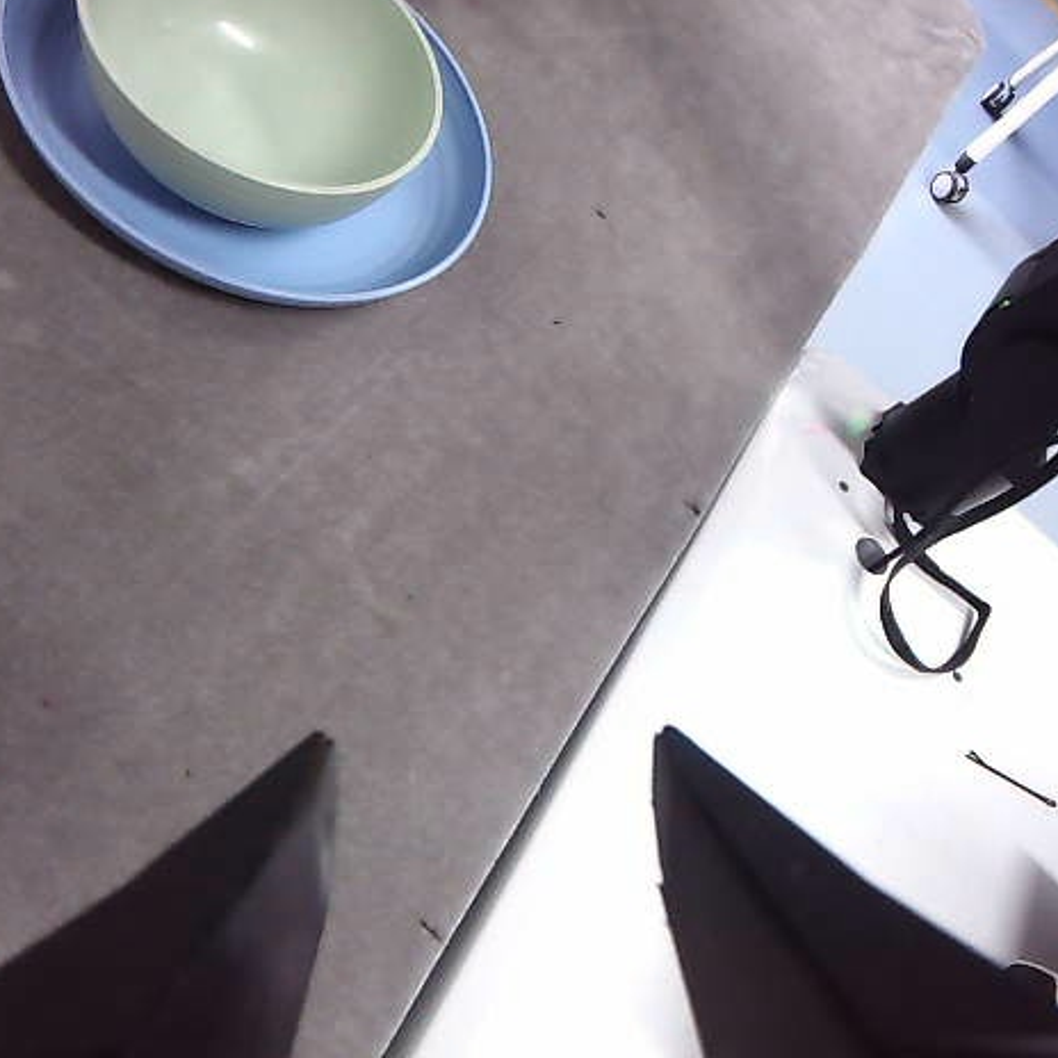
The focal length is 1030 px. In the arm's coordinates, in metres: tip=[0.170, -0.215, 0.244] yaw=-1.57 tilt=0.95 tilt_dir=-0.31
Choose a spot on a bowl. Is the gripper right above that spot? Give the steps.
Bowl: at (270, 87)
Spot straight below the gripper: (196, 977)
Gap right in the image ≈ -0.023 m, ignoring height (the point only appears right of the landing spot because of the viewpoint)
Gap up in the image ≈ 0.355 m
Image right, in the arm's axes = (cos(yaw), sin(yaw)) = (cos(-1.57), sin(-1.57)) = (0.001, -1.000)
Image up, in the arm's axes = (-sin(yaw), cos(yaw)) = (1.000, 0.001)
Move = gap right · image right + gap up · image up = -0.023 · (0.001, -1.000) + 0.355 · (1.000, 0.001) = (0.355, 0.023) m
Goal = tip + move = (0.170, -0.215) + (0.355, 0.023) = (0.525, -0.192) m
Distance to move = √(0.355² + 0.023²) = 0.356 m
Lined up (within 0.02 m)? 0.356 ≥ 0.02, so no
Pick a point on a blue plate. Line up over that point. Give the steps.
Blue plate: at (393, 247)
Spot straight below the gripper: (196, 977)
Gap right in the image ≈ 0.038 m
Gap up in the image ≈ 0.285 m
Image right, in the arm's axes = (cos(yaw), sin(yaw)) = (cos(-1.57), sin(-1.57)) = (0.001, -1.000)
Image up, in the arm's axes = (-sin(yaw), cos(yaw)) = (1.000, 0.001)
Move = gap right · image right + gap up · image up = 0.038 · (0.001, -1.000) + 0.285 · (1.000, 0.001) = (0.285, -0.038) m
Goal = tip + move = (0.170, -0.215) + (0.285, -0.038) = (0.455, -0.253) m
Distance to move = √(0.285² + (-0.038)²) = 0.288 m
Lined up before the move (within 0.02 m)? 0.288 ≥ 0.02, so no
